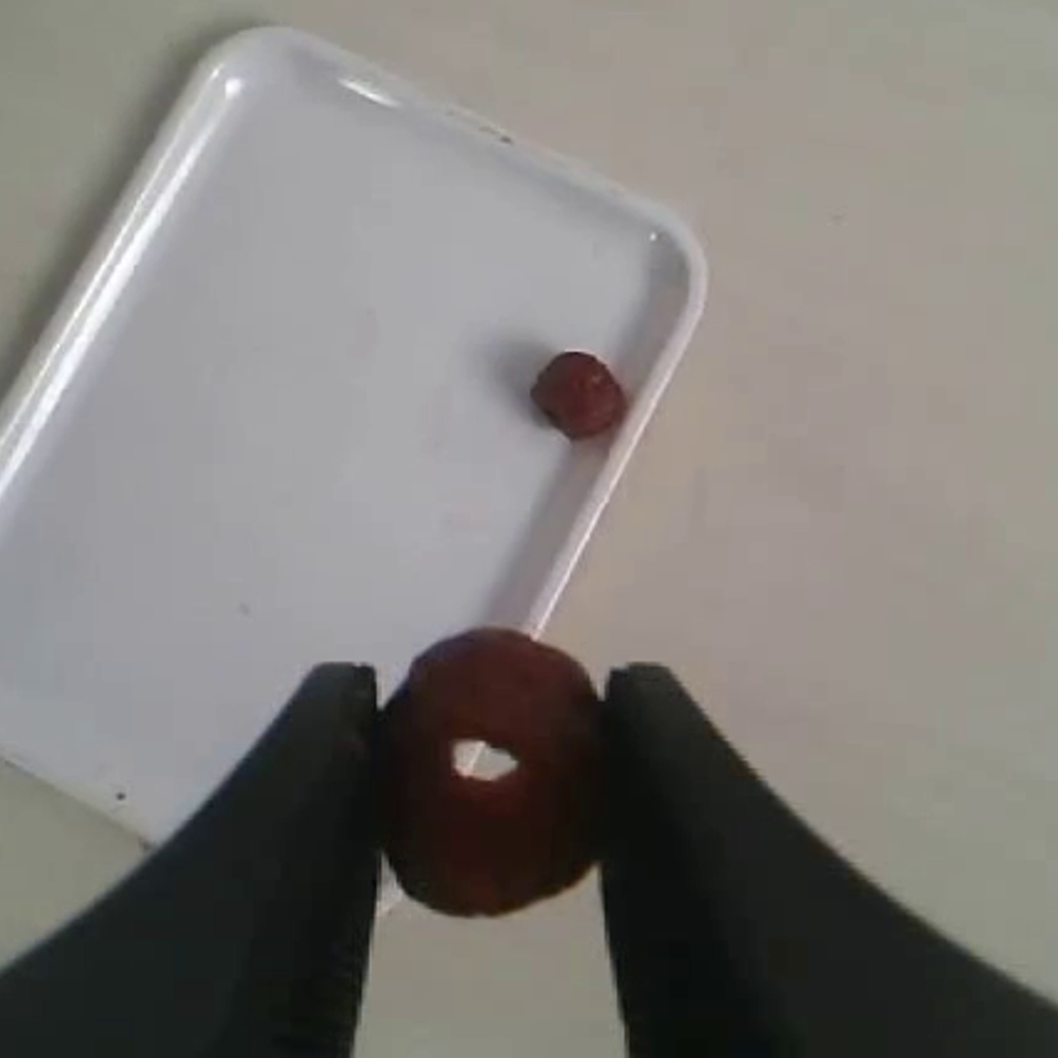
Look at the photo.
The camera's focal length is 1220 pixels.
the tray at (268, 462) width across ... 7.7in.
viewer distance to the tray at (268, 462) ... 16.5in.
